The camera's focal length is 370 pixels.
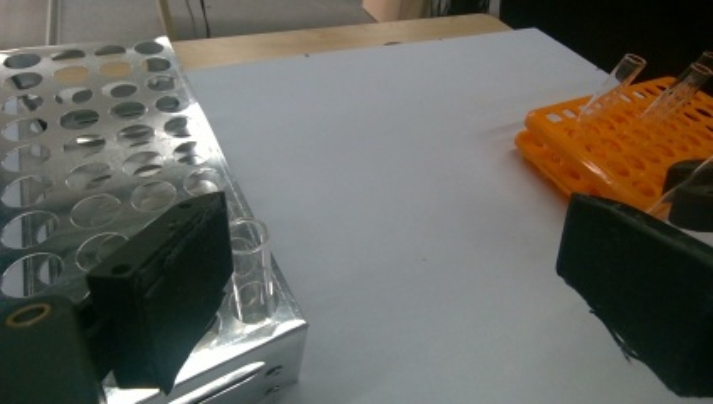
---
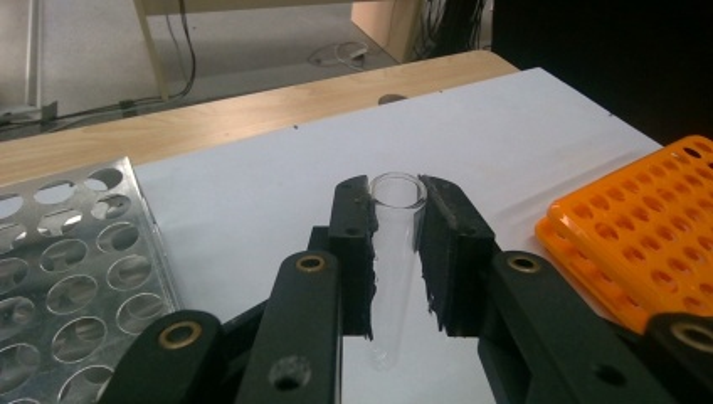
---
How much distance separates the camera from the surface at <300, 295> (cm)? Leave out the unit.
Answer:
6.4
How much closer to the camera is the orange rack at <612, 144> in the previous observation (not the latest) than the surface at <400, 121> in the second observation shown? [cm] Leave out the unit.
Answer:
9.6
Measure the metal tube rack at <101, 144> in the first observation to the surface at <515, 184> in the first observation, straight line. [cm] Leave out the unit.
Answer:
30.9
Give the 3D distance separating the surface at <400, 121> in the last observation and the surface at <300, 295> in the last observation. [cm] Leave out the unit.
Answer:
36.5
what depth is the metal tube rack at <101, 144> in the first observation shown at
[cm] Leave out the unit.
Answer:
18.8
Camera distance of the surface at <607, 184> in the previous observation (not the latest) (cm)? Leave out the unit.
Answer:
27.5
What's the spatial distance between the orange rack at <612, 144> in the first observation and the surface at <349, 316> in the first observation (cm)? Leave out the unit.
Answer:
27.0
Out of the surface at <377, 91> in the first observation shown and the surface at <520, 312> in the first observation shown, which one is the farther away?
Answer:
surface at <377, 91> in the first observation shown
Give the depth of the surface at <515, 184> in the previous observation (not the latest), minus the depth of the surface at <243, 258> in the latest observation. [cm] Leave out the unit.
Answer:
5.7
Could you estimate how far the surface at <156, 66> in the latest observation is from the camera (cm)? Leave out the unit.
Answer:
140.8
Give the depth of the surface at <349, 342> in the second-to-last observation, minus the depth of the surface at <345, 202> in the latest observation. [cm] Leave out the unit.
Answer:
12.0
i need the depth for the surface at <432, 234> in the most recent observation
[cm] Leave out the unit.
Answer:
9.4
